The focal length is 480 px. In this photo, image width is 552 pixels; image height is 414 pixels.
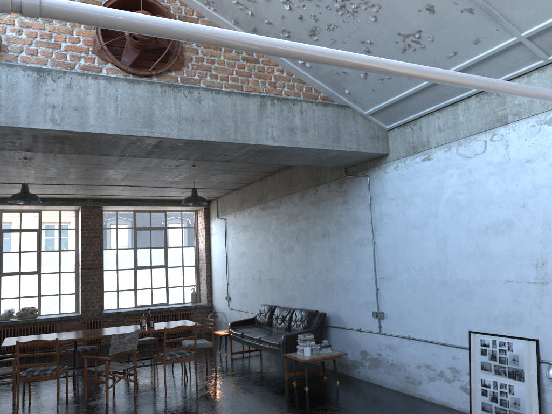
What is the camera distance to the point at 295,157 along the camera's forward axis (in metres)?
6.99

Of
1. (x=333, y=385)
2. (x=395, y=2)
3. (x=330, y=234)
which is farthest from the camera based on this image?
(x=330, y=234)

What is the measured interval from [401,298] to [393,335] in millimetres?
566

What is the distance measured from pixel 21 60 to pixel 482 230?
546cm

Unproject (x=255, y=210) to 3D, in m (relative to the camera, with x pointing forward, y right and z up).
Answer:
(11.37, -0.48, -0.08)

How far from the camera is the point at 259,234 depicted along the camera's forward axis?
11.2 m

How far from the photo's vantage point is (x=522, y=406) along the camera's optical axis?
4.99 meters

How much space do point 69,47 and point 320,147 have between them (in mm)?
3294

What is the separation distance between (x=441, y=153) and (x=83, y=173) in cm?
691

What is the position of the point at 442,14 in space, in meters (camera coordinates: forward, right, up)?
(4.78, 1.67, 1.92)

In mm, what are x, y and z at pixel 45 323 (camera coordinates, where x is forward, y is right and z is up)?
(12156, -5874, -2954)

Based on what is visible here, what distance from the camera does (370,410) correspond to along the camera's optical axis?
6.03 metres

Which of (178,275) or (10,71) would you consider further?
(178,275)

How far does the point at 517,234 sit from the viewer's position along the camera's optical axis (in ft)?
17.0

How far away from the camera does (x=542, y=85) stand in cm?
493

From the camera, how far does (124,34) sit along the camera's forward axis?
574 centimetres

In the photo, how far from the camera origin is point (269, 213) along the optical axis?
10.7 meters

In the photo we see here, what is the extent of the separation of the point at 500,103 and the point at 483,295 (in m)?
2.20

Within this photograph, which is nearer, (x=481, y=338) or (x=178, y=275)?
(x=481, y=338)

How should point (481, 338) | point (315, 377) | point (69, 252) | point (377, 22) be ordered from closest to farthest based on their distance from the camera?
point (377, 22), point (481, 338), point (315, 377), point (69, 252)

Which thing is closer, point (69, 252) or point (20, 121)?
point (20, 121)

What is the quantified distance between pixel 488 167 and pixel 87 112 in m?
4.56

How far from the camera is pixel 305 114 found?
256 inches
